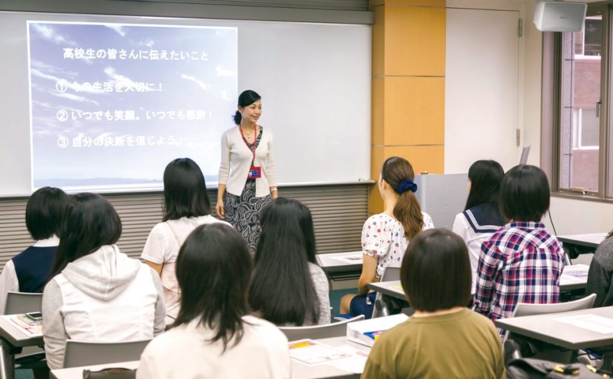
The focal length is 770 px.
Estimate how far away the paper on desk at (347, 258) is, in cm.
494.5
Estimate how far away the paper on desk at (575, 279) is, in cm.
431.2
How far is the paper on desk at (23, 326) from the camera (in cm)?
326.2
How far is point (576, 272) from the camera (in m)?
4.617
